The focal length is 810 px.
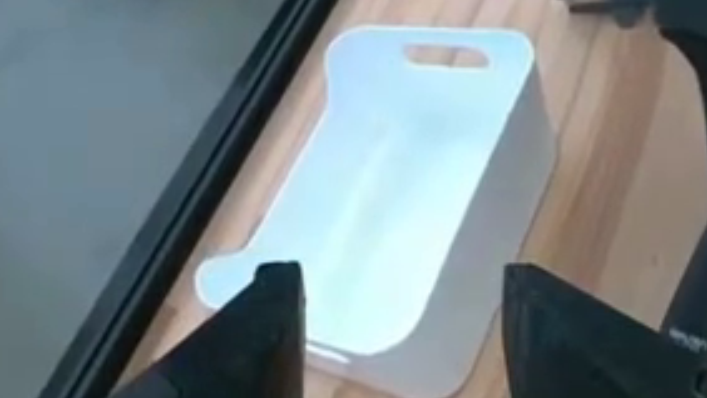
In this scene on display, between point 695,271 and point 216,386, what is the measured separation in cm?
33.1

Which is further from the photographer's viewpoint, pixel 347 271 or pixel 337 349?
pixel 347 271

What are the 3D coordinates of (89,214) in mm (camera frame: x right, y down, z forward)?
(-714, 40, 2173)

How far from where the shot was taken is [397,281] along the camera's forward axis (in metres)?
0.477

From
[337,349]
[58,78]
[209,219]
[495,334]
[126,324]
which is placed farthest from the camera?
[58,78]

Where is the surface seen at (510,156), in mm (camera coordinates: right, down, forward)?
(79, -22, 416)

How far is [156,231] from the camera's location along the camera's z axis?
58.3 cm

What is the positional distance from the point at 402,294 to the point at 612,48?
8.10 inches

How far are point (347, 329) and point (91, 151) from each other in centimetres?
202.1

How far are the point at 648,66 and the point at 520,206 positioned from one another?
0.131 meters

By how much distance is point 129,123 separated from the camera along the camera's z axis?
2338 mm

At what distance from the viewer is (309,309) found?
0.491 meters

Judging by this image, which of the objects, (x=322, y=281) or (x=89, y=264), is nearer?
(x=322, y=281)

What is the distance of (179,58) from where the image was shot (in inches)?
95.24

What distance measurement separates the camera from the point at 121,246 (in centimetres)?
203.9

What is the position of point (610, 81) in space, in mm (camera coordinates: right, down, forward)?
(157, -72, 497)

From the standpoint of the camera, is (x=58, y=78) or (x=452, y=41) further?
(x=58, y=78)

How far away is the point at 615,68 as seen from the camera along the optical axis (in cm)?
50.1

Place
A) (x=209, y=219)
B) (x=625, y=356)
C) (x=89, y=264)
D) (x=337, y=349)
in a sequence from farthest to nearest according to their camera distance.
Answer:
(x=89, y=264)
(x=209, y=219)
(x=337, y=349)
(x=625, y=356)

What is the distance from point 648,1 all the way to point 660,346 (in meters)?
0.328

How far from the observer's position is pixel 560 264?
44.2 cm

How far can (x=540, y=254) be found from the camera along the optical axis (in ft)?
1.477

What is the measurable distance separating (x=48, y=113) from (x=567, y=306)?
2.671 metres
